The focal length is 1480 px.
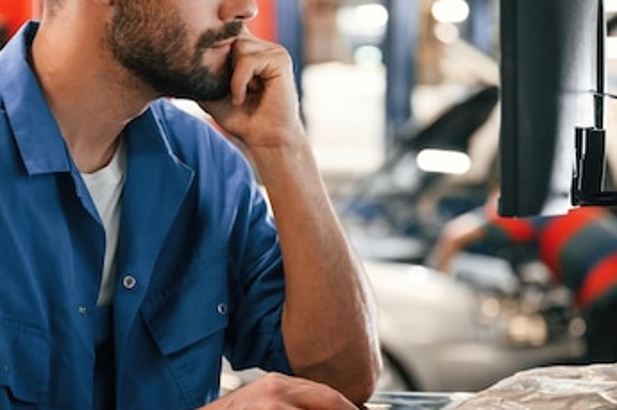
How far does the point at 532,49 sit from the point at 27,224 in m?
0.64

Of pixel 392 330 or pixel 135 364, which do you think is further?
pixel 392 330

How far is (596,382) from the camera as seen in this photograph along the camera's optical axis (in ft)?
4.91

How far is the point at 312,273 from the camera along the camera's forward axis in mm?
1786

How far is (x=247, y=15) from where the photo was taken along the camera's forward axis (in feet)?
5.44

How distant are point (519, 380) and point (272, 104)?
0.48 metres

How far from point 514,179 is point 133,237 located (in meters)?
0.63

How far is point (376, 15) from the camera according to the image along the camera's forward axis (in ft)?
19.3

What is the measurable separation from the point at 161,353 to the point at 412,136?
13.6 ft

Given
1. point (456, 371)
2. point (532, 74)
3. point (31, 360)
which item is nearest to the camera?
point (532, 74)

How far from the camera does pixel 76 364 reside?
160 cm

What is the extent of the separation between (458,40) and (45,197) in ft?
14.7

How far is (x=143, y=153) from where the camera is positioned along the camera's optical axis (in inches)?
70.4

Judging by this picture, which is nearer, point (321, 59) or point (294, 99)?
point (294, 99)

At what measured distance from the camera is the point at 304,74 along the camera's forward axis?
18.3 ft

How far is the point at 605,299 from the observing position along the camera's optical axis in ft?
17.4

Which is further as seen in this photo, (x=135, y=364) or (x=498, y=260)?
(x=498, y=260)

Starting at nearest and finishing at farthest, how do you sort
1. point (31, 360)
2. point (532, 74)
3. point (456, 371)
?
point (532, 74)
point (31, 360)
point (456, 371)

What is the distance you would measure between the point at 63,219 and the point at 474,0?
4.51m

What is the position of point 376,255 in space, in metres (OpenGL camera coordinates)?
(0.26, -0.19, -5.62)

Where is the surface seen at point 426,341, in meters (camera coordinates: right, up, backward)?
(0.41, -0.47, -5.18)

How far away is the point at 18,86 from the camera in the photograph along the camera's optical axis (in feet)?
5.50

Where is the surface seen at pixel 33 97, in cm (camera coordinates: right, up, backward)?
(-31, 12, -167)
